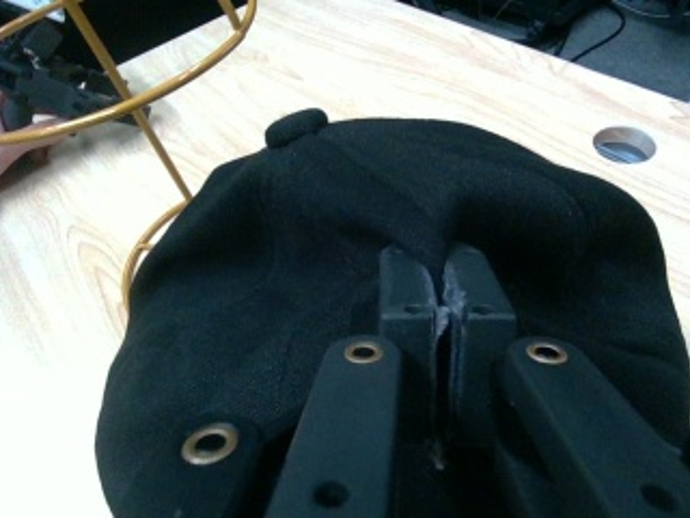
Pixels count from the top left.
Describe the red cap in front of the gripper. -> The cap in front of the gripper is black, not red.
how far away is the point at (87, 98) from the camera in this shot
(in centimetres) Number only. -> 47.1
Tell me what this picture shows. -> A dark robot gripper is closed at a piece of headwear with a button on top, resting on a light wood-grain table beside a yellow wire frame.
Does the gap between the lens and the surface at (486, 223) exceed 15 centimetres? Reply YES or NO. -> NO
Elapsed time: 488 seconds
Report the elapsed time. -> 488 seconds
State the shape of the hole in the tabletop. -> The hole in the tabletop is round.
